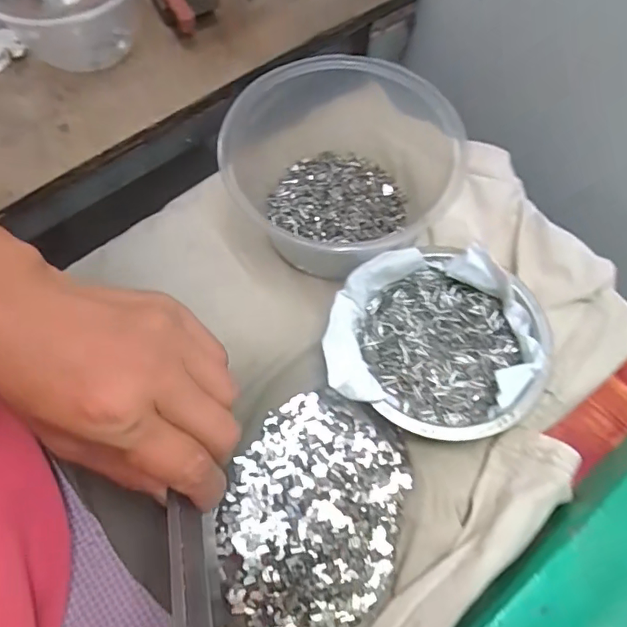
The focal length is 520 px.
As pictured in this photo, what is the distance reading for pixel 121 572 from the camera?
0.28m

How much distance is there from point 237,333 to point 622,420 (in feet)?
0.81

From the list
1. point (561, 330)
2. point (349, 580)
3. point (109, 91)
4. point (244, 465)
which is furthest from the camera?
point (109, 91)

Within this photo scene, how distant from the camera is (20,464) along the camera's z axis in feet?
0.86

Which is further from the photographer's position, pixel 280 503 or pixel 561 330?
pixel 561 330

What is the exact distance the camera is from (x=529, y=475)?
280mm

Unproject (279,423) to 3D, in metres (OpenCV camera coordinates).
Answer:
(-0.020, 0.066, 0.310)

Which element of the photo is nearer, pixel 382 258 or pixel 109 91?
pixel 382 258

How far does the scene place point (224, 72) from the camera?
1.286 feet

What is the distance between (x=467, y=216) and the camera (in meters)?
0.38

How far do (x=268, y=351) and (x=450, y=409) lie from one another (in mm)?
118

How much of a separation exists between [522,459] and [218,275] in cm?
22.0

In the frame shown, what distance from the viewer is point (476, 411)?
1.015 ft

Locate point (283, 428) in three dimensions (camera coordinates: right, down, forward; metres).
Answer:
(-0.018, 0.068, 0.308)

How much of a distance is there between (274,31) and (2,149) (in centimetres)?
21.6

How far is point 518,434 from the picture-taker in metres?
0.30

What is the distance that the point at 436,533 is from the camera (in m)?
0.28

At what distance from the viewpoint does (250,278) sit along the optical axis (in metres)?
0.36

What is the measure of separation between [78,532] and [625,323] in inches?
14.00

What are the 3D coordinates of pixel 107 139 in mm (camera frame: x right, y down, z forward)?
(-141, -119, 355)

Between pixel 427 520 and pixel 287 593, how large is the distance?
3.28 inches

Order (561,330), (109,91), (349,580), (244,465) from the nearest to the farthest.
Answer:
(349,580) → (244,465) → (561,330) → (109,91)

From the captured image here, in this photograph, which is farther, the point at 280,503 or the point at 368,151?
the point at 368,151
